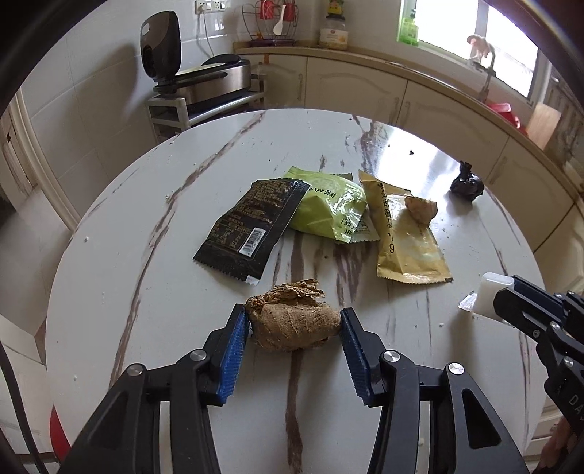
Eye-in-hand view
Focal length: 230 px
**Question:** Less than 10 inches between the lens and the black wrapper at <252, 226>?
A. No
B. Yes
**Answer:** B

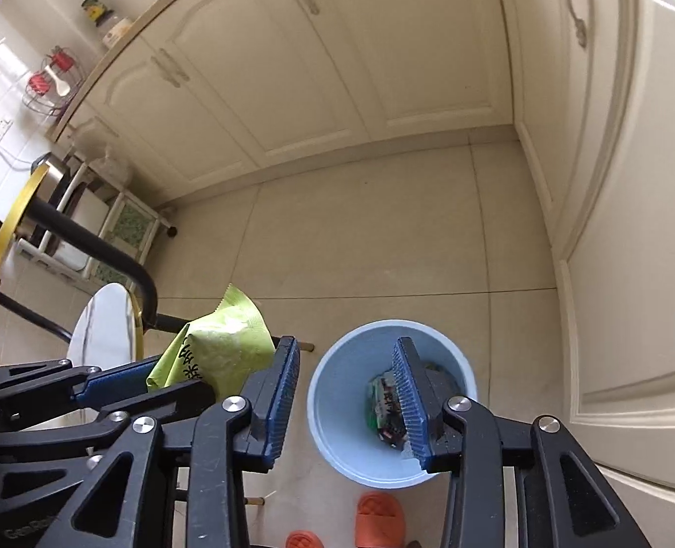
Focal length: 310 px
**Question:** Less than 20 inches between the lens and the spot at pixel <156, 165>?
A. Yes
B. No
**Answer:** B

